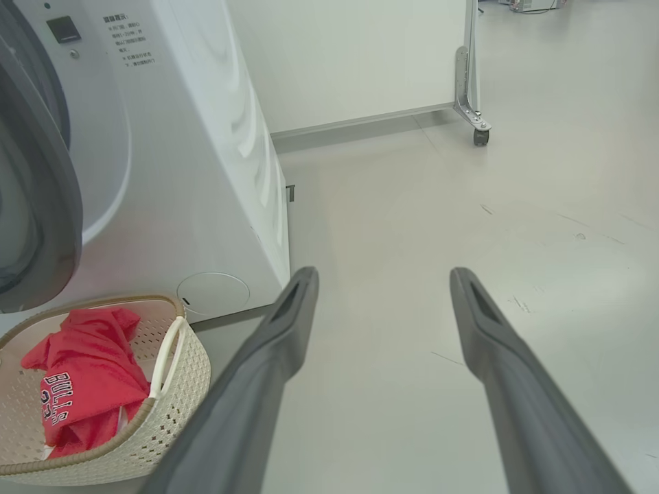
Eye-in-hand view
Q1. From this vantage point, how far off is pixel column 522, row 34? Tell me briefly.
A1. About 182.5 cm.

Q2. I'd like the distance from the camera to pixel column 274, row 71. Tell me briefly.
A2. It's about 94.4 cm away.

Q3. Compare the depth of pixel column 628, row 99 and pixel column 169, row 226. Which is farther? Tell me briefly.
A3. pixel column 628, row 99

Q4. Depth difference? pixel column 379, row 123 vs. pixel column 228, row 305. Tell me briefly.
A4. Pixel column 379, row 123 is 60.4 cm farther back.

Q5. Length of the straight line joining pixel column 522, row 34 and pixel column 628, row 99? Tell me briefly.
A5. About 106.0 cm, straight-line.

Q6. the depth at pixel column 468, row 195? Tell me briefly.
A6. Somewhere near 78.3 cm.

